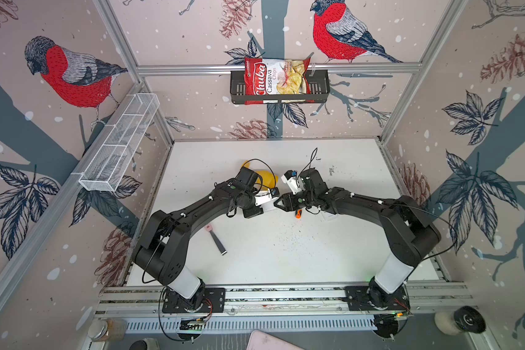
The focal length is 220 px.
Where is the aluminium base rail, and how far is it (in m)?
(456, 296), 0.763 m
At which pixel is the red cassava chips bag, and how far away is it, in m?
(266, 79), 0.884 m
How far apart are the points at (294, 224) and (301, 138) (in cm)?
53.2
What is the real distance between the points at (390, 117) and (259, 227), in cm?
88.0
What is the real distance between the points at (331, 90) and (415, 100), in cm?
37.6
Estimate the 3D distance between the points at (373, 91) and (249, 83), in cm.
60.1
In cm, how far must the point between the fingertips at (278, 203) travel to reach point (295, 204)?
10.3
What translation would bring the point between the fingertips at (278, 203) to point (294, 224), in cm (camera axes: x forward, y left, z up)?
2.4, -6.6, -9.2
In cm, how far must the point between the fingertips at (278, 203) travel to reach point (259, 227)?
12.7
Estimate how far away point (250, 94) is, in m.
0.907
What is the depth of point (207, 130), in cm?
123.9
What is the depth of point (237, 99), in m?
0.936
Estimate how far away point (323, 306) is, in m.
0.735
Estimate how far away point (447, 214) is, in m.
0.842
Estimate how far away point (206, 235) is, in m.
0.889
